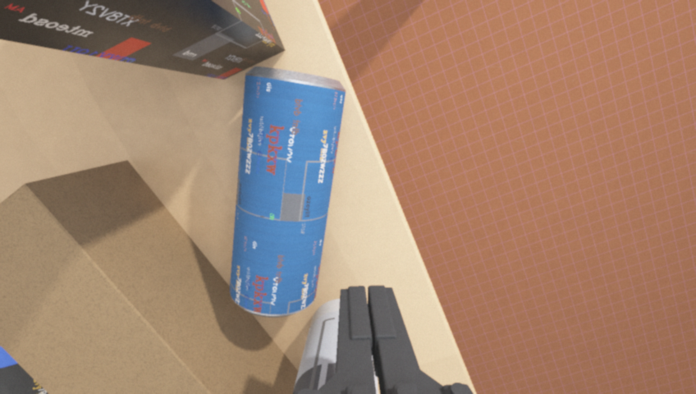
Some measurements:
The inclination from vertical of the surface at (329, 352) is 0 degrees.
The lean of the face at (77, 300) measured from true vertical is 90 degrees.
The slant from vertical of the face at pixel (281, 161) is 86 degrees.
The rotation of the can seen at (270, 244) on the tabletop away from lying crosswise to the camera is 81 degrees.
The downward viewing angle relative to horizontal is 75 degrees.
